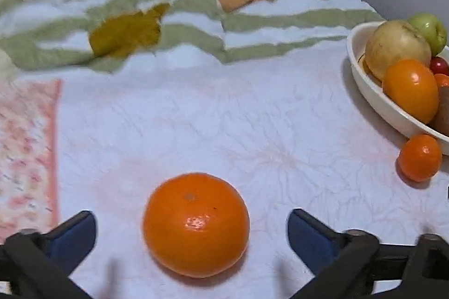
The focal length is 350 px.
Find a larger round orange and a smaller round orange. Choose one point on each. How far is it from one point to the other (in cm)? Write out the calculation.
Larger round orange: at (195, 220), depth ≈ 16.8 cm
Smaller round orange: at (419, 157), depth ≈ 22.1 cm
Difference in the image plane ≈ 17.2 cm
Depth difference = 22.1 - 16.8 = 5.3 cm
Straight-line distance = sqrt(difference in the image plane^2 + depth difference^2) = sqrt(17.2^2 + 5.3^2) = 18.0 cm
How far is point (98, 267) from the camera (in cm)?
18.7
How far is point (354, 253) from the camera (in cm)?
8.8
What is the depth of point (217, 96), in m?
0.292
